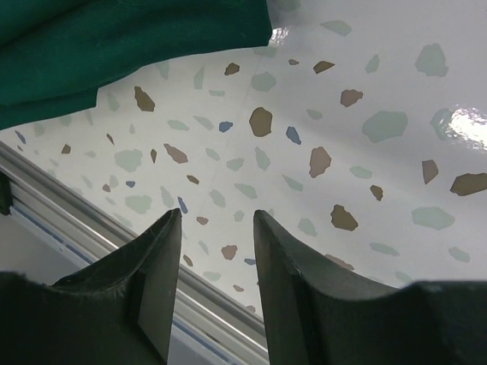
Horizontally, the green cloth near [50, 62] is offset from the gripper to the left.
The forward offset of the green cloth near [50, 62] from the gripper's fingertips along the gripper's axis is 8 centimeters.
